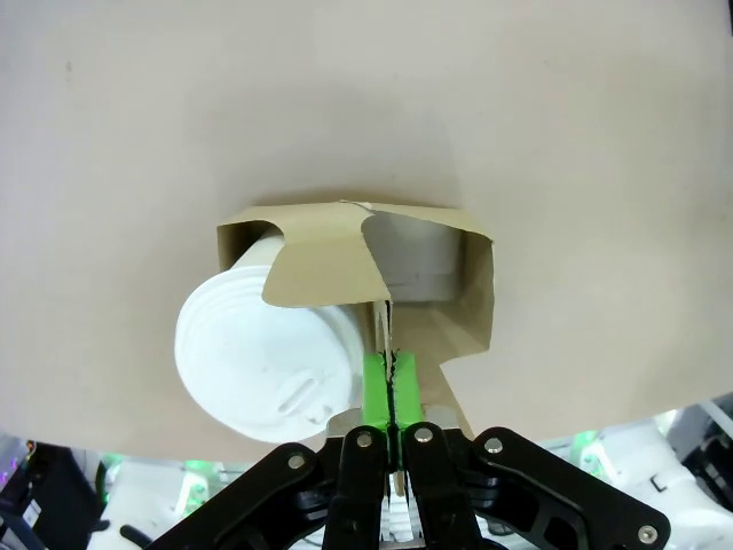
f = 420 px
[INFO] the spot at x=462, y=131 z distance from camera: 314 mm
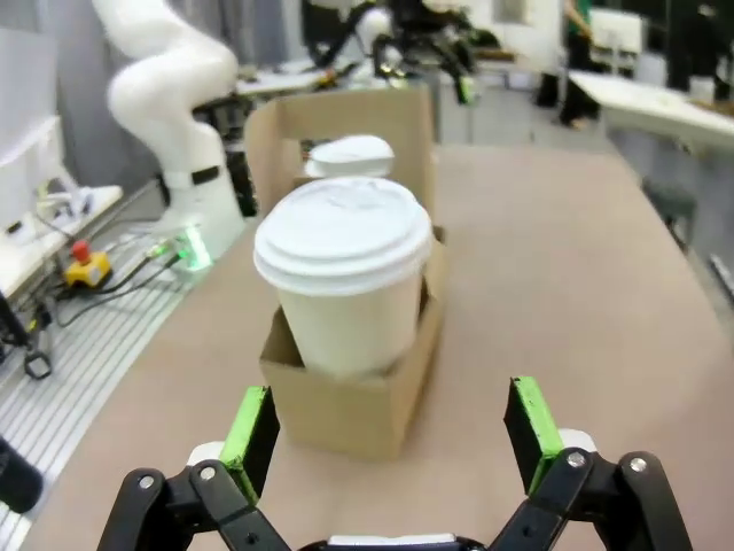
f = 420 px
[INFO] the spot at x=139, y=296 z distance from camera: 709 mm
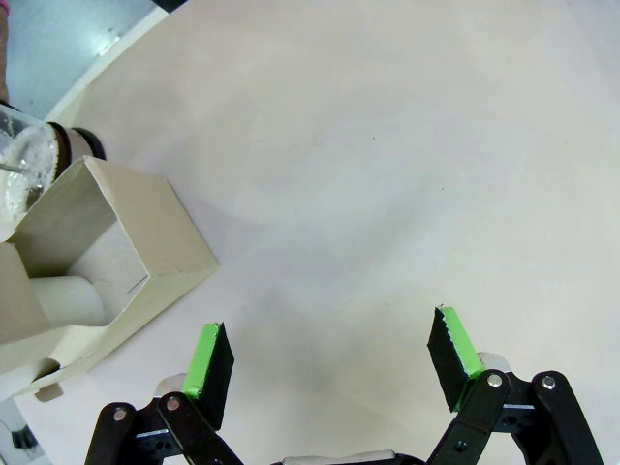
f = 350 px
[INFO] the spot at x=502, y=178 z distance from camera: 226 mm
